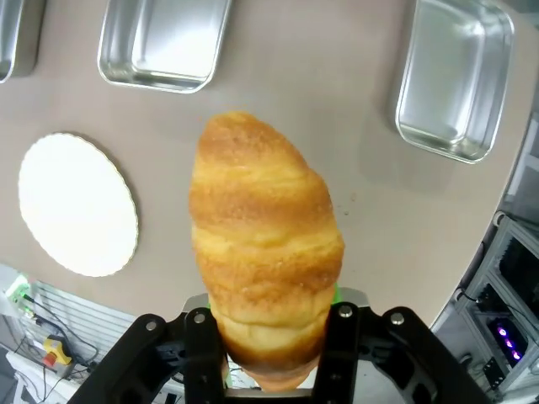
<question>Hey, how wide's the bread? Reply in plain English.</question>
<answer>My estimate is 1.9 inches.</answer>
<question>Give the 3D distance separating the tray at column 450, row 88 and the bread at column 268, row 244. Reply in plain English.</question>
<answer>Roughly 12.9 inches.</answer>
